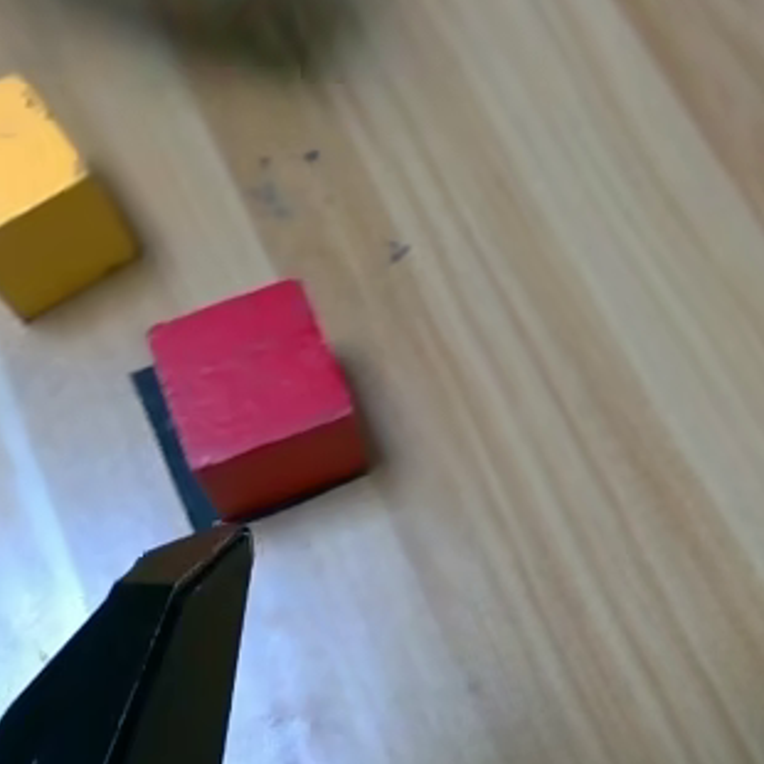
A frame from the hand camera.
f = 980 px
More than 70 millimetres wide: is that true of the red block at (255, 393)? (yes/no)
no
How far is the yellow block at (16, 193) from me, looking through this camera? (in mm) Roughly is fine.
Close to 244 millimetres.
